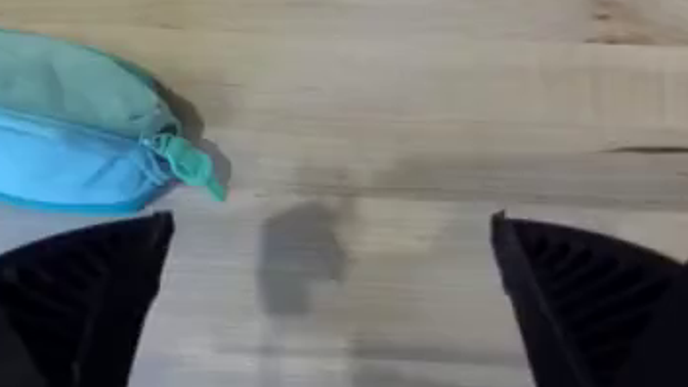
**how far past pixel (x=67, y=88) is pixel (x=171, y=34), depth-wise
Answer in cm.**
6.5 centimetres

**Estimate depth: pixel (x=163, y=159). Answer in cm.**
35.4 centimetres

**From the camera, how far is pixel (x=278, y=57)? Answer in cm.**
40.1 centimetres

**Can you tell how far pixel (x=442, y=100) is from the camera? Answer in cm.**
40.0 centimetres

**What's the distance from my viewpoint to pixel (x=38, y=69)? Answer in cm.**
33.9 centimetres

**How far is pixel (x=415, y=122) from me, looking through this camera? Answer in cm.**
40.0 centimetres

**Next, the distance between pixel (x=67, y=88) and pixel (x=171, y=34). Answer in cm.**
8.4 centimetres

